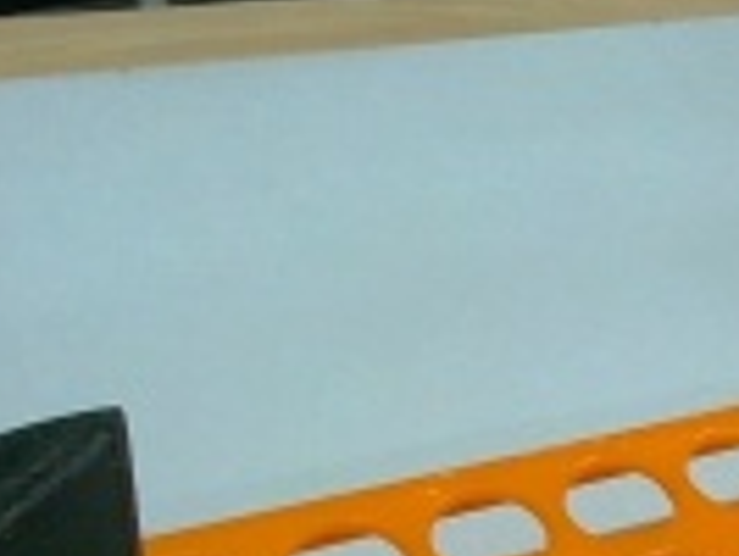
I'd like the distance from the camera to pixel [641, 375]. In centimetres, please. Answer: 29.6 cm
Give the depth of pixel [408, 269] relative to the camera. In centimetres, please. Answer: 33.6 cm
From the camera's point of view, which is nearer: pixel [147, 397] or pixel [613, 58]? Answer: pixel [147, 397]
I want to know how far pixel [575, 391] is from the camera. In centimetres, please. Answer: 29.1 cm
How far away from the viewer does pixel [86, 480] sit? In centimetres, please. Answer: 8.5 cm
